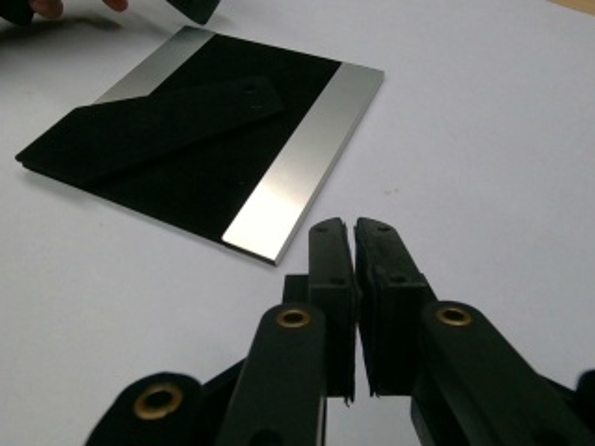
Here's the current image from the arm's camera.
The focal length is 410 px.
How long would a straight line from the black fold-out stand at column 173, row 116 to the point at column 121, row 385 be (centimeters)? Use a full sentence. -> The distance of the black fold-out stand at column 173, row 116 from the point at column 121, row 385 is about 15.2 cm.
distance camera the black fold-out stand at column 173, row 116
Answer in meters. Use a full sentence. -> The z-distance from the camera to the black fold-out stand at column 173, row 116 is 0.244 m.
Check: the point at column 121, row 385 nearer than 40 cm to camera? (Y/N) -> Y.
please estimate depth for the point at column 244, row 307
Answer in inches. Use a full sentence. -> Seen from the camera, the point at column 244, row 307 lies at a depth of 7.0 in.
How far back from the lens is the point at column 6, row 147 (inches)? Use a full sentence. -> From the lens, the point at column 6, row 147 is about 9.6 in away.
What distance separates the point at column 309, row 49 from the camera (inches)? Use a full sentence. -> Seen from the camera, the point at column 309, row 49 lies at a depth of 11.4 in.
